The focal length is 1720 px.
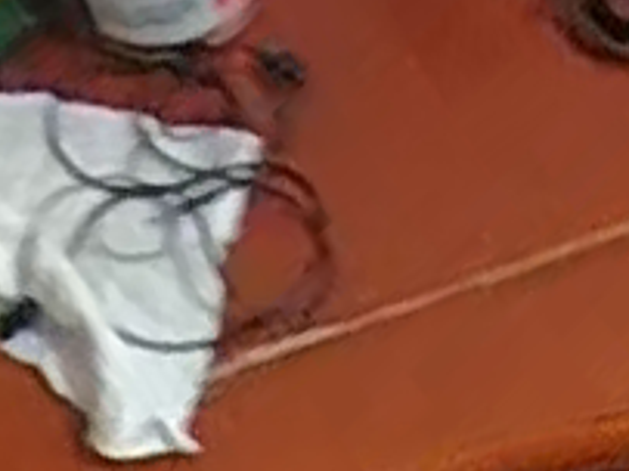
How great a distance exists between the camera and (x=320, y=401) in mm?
727

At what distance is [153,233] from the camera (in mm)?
734

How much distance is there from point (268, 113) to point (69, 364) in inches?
5.98

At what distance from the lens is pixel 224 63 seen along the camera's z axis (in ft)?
2.549

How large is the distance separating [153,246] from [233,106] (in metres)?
0.082

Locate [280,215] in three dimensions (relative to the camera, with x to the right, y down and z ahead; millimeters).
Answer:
(-14, -8, 719)

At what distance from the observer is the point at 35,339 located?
71.2cm

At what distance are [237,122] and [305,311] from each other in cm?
10.1

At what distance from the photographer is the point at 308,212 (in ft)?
2.367

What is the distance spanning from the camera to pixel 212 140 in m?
0.760

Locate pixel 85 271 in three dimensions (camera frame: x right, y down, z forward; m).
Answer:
(-0.095, 0.015, 0.730)

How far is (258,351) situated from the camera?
71.2 cm

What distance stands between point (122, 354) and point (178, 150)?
110 millimetres

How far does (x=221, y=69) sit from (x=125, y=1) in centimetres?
5.9

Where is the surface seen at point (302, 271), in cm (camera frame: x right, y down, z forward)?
(-0.5, 1.5, 72.0)

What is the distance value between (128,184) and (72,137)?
0.121 feet

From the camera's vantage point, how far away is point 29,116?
2.545 ft

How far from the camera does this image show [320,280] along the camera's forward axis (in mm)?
719
